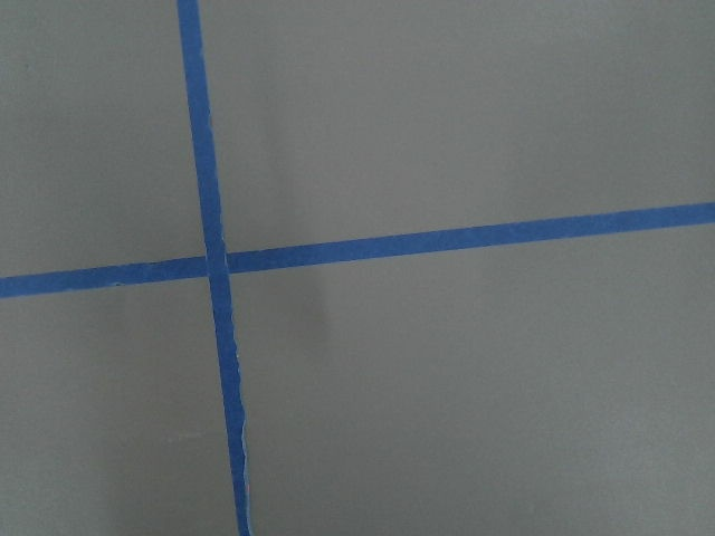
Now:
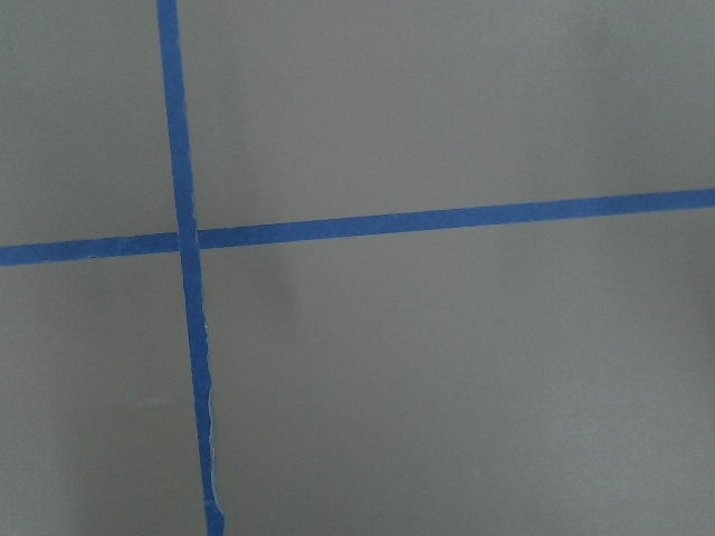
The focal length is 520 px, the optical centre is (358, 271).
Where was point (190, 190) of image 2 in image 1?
[218, 211]
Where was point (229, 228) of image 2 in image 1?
[260, 250]
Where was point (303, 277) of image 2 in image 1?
[340, 301]
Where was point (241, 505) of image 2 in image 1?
out of view
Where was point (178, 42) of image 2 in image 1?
[201, 53]
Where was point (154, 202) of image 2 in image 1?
[181, 225]
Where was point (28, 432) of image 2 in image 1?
[56, 469]
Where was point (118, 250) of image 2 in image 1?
[144, 277]
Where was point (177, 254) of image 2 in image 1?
[205, 279]
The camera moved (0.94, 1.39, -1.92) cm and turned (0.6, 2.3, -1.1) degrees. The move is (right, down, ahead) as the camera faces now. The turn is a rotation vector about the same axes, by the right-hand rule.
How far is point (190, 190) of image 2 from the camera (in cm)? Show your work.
Same point in image 1: (218, 211)
Lens distortion: small
With the camera's turn undone = (218, 211) rotated by (-0.6, -2.3, 1.1) degrees = (197, 213)
Disparity in y = 213 - 190 = 23 px
Pixels from centre = 213 - 271 = -58 px
Depth = (focal length · move down - pixels from centre · move ahead) / disparity = (520 · 1.39 - (-58) · (-1.92)) / 23 = (722.8 - 111.36) / 23 = 611.44 / 23 = 26.6 cm
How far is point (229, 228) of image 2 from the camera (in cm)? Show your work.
Same point in image 1: (260, 250)
Lens distortion: small
With the camera's turn undone = (260, 250) rotated by (-0.6, -2.3, 1.1) degrees = (239, 253)
Disparity in y = 253 - 228 = 25 px
Pixels from centre = 253 - 271 = -18 px
Depth = (focal length · move down - pixels from centre · move ahead) / disparity = (520 · 1.39 - (-18) · (-1.92)) / 25 = (722.8 - 34.56) / 25 = 688.24 / 25 = 27.5 cm
